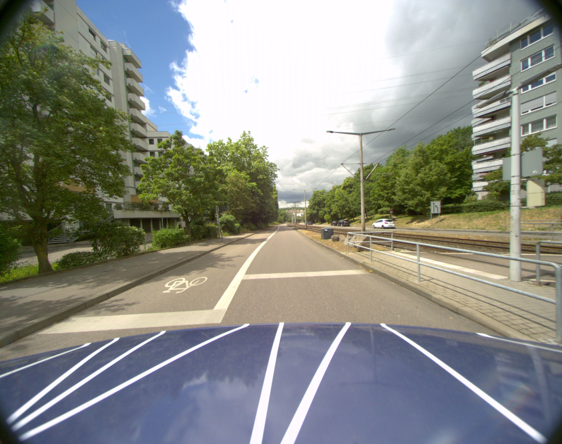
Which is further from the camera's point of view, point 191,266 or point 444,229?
point 444,229

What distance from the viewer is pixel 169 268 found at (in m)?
7.24

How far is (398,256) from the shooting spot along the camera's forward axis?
809 centimetres

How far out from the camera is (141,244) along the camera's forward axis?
1032cm

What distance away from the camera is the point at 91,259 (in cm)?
777

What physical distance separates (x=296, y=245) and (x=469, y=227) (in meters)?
19.4

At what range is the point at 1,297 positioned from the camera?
15.1 feet

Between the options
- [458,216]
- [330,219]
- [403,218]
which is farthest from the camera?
[330,219]

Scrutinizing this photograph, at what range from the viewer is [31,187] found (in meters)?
6.16

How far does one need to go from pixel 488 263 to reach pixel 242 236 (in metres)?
20.1

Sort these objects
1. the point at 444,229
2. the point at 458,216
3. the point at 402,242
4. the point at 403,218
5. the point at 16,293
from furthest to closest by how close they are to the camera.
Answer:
1. the point at 403,218
2. the point at 458,216
3. the point at 444,229
4. the point at 402,242
5. the point at 16,293

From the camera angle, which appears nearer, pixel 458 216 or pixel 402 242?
pixel 402 242

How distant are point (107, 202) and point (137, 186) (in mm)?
6689

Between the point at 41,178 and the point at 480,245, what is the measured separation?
784 inches

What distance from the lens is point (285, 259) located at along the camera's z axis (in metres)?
8.88

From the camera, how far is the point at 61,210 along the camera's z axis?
7.71m

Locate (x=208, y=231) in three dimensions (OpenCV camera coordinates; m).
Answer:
(-6.96, 0.65, 18.57)

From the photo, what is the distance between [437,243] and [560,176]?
18.4 m

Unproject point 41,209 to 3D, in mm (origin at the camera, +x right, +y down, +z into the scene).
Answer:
(-8263, -499, 6779)

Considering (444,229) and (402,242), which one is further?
(444,229)

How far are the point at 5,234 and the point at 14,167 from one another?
2.22m

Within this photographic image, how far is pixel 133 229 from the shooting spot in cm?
1039

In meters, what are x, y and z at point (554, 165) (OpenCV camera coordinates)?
(27.24, -5.82, 19.77)
